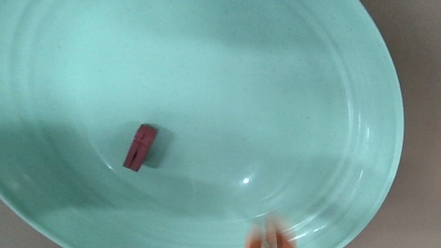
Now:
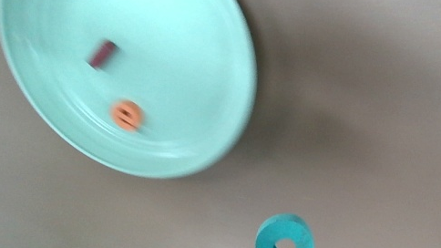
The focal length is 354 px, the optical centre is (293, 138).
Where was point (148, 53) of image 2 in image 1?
[206, 120]
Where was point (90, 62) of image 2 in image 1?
[127, 164]
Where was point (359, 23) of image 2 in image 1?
out of view
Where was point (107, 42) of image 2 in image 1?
[141, 126]
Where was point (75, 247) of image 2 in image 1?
out of view
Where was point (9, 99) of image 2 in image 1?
[34, 243]
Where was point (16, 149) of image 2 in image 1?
out of view
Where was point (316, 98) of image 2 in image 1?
out of view
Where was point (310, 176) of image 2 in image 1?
out of view
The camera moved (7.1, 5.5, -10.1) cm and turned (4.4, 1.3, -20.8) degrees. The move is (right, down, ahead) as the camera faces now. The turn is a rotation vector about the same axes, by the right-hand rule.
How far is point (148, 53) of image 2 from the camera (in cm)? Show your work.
Match in image 1: (206, 120)
Lens distortion: small
With the camera's turn undone = (206, 120) rotated by (-4.4, -1.3, 20.8) degrees = (205, 115)
Parallax in y = 115 − 53 = 62 px
Pixels from centre = 115 − 138 = -23 px
Depth = (focal length × move down − pixels from centre × move ahead) / parallax = (354 × 5.5 − (-23) × (-10.1)) / 62 = (1947 − 232.3) / 62 = 1714.7 / 62 = 27.7 cm
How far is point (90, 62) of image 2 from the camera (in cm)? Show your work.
Match in image 1: (127, 164)
Lens distortion: small
With the camera's turn undone = (127, 164) rotated by (-4.4, -1.3, 20.8) degrees = (114, 128)
Parallax in y = 128 − 62 = 66 px
Pixels from centre = 128 − 138 = -10 px
Depth = (focal length × move down − pixels from centre × move ahead) / parallax = (354 × 5.5 − (-10) × (-10.1)) / 66 = (1947 − 101) / 66 = 1846 / 66 = 28.0 cm
